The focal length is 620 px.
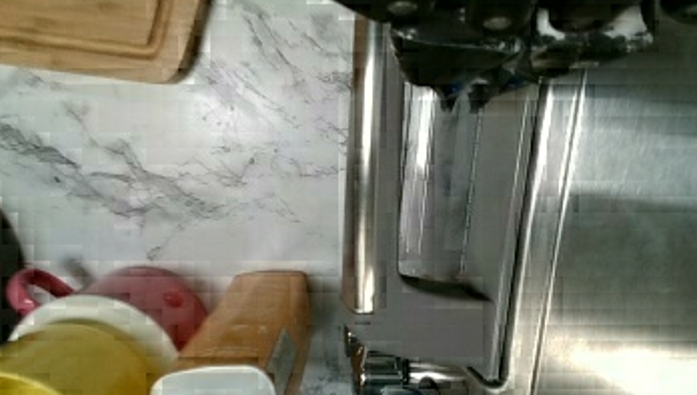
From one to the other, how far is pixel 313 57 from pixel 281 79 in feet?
0.09

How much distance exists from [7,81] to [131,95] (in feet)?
0.28

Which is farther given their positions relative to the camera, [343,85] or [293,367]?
[343,85]

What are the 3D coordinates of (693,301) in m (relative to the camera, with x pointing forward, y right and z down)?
(0.217, 0.122, 0.037)

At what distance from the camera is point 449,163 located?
0.37m

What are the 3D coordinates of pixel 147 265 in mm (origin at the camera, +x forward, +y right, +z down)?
(447, -145, 49)

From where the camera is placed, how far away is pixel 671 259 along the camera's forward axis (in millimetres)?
215

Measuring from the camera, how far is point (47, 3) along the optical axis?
15.62 inches

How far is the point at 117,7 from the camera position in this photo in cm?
39.4

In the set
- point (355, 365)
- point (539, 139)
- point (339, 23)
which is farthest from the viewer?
point (339, 23)

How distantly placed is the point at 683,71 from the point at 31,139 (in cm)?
40.2

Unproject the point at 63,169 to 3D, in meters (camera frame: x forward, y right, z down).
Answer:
(0.436, -0.199, -0.020)

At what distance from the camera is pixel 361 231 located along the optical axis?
0.20 m

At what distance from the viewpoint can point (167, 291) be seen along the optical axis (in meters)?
0.41

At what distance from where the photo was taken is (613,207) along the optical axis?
0.696 ft

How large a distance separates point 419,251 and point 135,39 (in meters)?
0.23

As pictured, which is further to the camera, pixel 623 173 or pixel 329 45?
pixel 329 45

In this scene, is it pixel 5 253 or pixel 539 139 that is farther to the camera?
pixel 5 253

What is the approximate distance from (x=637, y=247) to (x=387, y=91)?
104mm

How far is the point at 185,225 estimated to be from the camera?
1.444 ft

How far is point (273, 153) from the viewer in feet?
1.40

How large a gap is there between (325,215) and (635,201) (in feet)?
0.82

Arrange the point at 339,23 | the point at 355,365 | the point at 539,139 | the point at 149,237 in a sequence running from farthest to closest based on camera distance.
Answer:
the point at 149,237 → the point at 339,23 → the point at 355,365 → the point at 539,139
